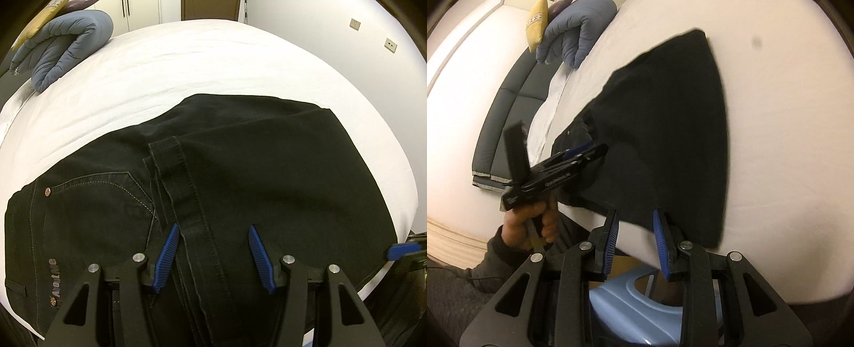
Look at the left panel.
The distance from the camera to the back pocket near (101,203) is 14.5 cm.
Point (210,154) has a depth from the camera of 15.4 cm.
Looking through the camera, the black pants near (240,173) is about 15.3 cm away.
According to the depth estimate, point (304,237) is 13.8 cm from the camera.
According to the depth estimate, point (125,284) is 5.9 cm from the camera.
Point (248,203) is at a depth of 14.7 cm.
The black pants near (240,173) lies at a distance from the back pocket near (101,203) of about 14.8 cm.
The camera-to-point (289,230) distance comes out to 13.9 cm.
